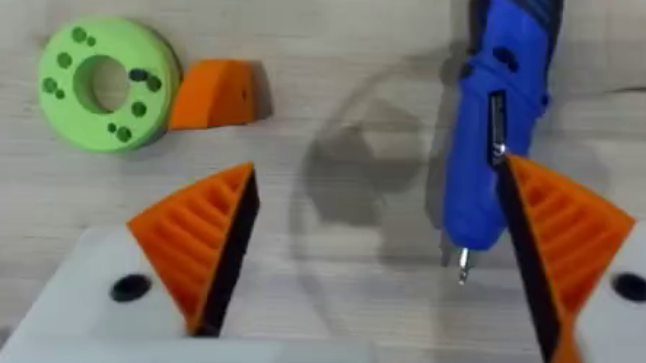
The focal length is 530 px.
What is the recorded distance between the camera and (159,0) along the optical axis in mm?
357

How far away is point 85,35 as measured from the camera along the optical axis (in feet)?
1.179

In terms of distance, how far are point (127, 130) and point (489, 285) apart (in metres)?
0.261

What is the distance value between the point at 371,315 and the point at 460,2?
217mm

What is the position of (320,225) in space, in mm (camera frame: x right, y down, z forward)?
(-1, 29, 364)

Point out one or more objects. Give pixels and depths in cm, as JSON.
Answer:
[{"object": "blue screwdriver", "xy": [505, 66], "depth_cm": 29.3}, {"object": "green disc", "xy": [108, 82], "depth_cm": 37.0}]

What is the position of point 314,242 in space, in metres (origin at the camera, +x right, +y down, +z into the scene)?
(-0.005, 0.041, 0.367)

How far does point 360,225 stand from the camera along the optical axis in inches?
14.18

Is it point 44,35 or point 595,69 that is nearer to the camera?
point 595,69

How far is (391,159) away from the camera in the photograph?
1.150 ft

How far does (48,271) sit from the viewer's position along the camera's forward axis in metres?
0.397

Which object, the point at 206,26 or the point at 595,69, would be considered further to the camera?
the point at 206,26

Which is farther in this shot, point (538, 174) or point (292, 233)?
point (292, 233)

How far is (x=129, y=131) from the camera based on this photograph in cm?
36.2

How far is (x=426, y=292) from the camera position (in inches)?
14.20

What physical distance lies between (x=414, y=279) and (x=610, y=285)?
24.7 cm

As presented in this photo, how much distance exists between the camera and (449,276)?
14.04 inches

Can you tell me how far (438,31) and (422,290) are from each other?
0.173 metres
